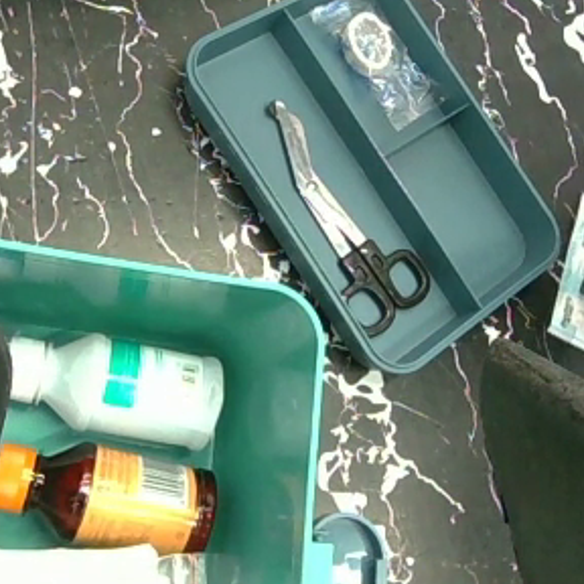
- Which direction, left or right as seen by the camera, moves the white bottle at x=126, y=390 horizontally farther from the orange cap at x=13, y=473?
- Right
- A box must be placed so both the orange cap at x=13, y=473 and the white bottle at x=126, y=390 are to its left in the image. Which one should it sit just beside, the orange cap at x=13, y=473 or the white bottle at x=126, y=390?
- The white bottle
